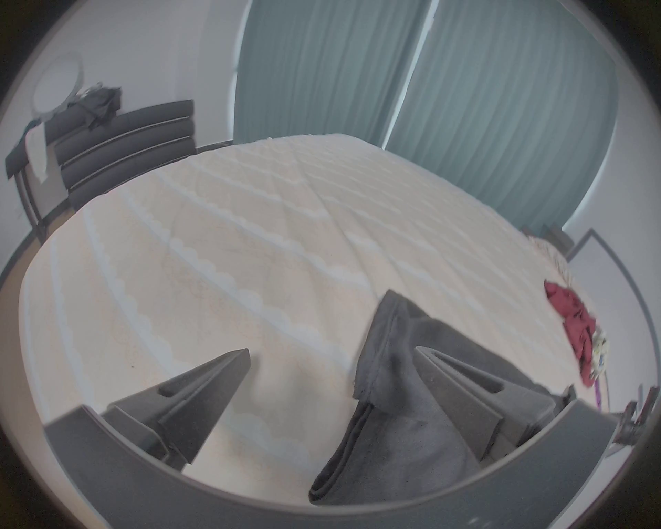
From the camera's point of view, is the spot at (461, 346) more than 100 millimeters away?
Yes.
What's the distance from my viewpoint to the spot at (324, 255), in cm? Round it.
Around 20 centimeters.
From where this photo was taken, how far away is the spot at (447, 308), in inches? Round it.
Around 8 inches.
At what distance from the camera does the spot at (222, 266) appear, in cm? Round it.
Around 16 centimeters.
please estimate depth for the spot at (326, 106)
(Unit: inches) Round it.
Around 46 inches.
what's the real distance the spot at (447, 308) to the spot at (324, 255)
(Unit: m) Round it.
Around 0.16 meters.
